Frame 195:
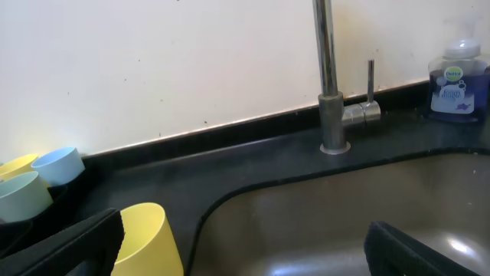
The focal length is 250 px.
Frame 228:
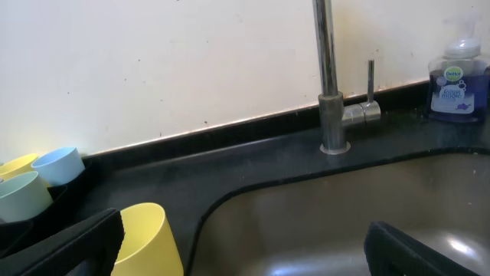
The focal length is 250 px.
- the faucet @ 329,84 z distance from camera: 394 millimetres
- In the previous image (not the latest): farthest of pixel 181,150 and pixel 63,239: Pixel 181,150
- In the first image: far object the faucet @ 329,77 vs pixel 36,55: Pixel 36,55
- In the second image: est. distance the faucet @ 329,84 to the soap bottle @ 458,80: 231 millimetres
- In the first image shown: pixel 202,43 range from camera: 460 millimetres
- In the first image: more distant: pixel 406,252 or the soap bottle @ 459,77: The soap bottle @ 459,77
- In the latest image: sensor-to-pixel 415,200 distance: 372 millimetres
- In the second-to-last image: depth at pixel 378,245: 91 millimetres
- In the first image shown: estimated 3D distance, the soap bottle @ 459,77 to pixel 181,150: 524 millimetres
